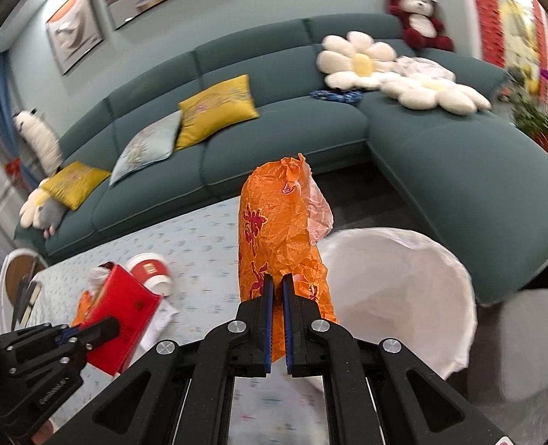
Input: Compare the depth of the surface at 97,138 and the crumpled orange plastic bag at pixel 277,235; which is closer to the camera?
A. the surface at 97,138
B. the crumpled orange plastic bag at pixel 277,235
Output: B
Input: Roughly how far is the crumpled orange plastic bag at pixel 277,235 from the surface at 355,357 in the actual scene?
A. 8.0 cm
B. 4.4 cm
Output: A
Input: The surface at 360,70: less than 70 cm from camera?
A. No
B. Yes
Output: A
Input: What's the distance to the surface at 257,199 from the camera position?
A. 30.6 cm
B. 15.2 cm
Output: B
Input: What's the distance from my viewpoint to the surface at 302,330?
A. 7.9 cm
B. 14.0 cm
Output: A
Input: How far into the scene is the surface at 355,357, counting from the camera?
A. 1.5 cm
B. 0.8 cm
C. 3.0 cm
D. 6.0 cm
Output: D
